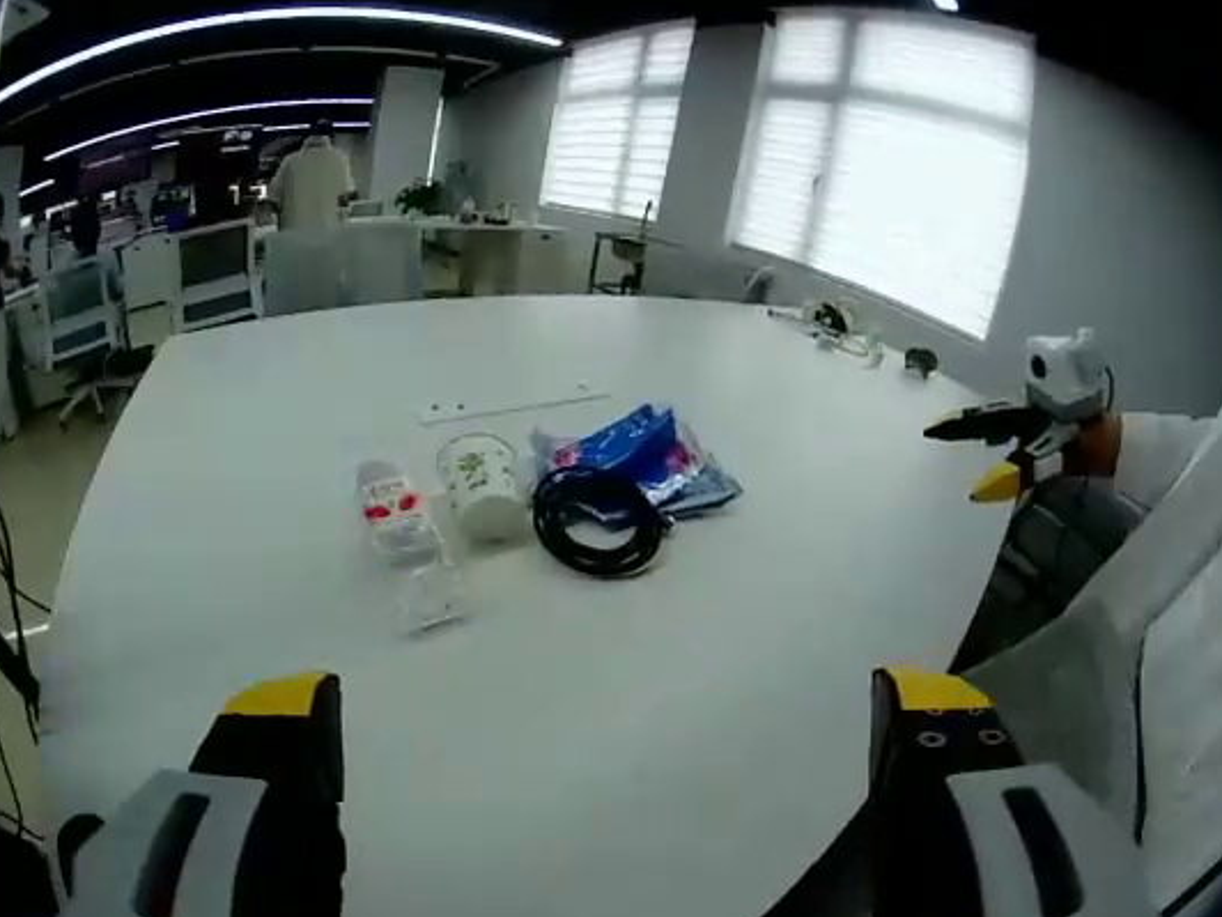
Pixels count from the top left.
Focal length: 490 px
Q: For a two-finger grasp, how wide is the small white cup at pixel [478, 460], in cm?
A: 6.0
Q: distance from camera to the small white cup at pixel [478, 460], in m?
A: 0.402
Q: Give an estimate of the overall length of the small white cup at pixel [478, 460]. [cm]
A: 9.5
